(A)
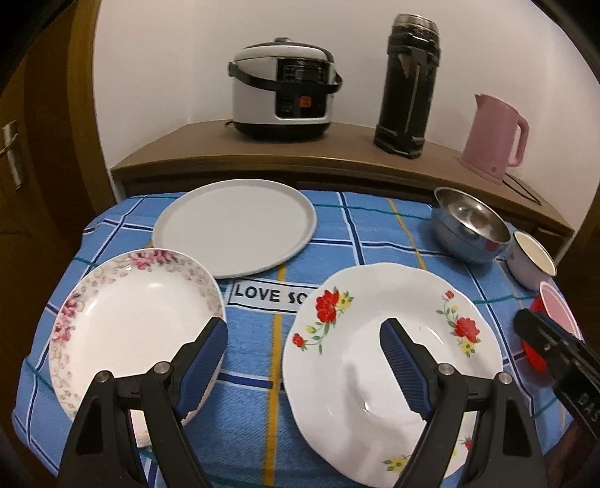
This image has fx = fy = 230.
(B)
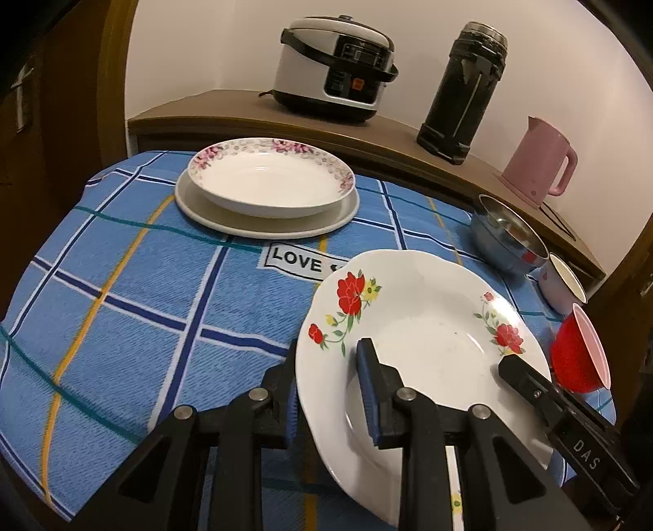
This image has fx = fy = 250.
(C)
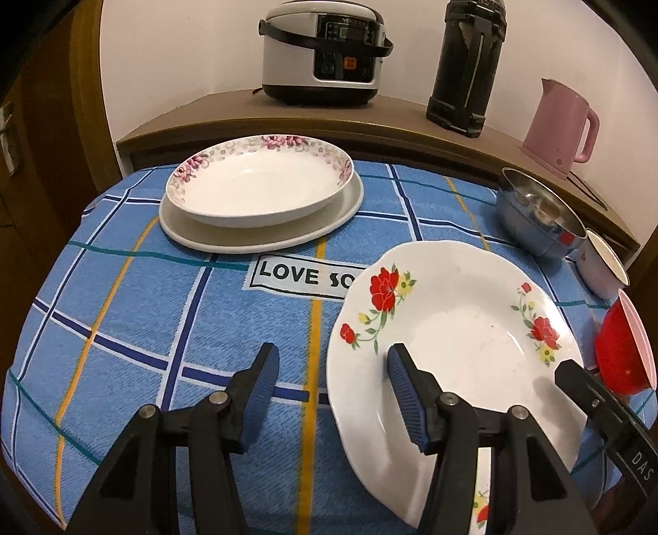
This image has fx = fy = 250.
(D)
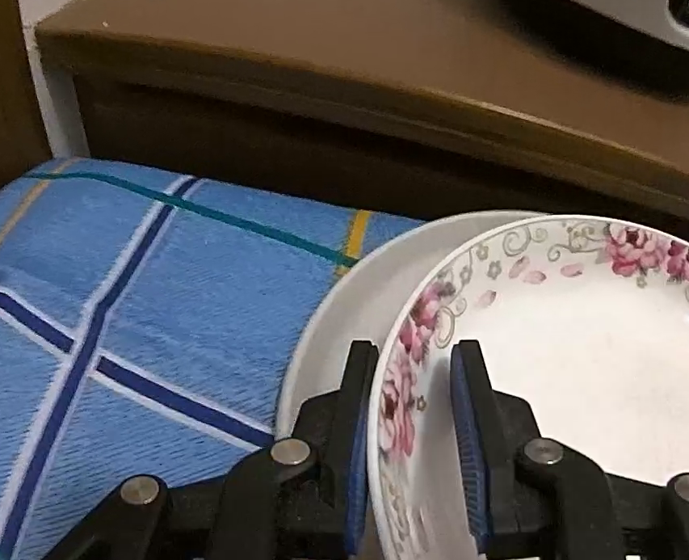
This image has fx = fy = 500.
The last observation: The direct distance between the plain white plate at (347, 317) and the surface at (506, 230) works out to 6 cm.
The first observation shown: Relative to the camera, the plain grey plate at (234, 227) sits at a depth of 26 cm.
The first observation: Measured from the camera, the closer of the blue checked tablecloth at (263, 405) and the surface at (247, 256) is the blue checked tablecloth at (263, 405).
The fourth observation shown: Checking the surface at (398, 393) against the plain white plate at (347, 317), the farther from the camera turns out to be the plain white plate at (347, 317).
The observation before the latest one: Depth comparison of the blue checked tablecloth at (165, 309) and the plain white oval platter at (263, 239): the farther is the plain white oval platter.
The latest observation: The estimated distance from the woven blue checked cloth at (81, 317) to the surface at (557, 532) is 16 cm.
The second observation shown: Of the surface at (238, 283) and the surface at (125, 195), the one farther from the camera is the surface at (125, 195).
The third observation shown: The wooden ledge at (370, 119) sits 30 cm from the camera.
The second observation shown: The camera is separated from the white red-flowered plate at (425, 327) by 16 cm.
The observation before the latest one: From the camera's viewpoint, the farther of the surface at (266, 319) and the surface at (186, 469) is the surface at (266, 319).
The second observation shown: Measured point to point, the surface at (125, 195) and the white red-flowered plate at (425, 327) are 31 cm apart.
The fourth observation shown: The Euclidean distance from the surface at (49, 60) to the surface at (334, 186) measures 18 cm.
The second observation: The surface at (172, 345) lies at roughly 12 cm from the camera.
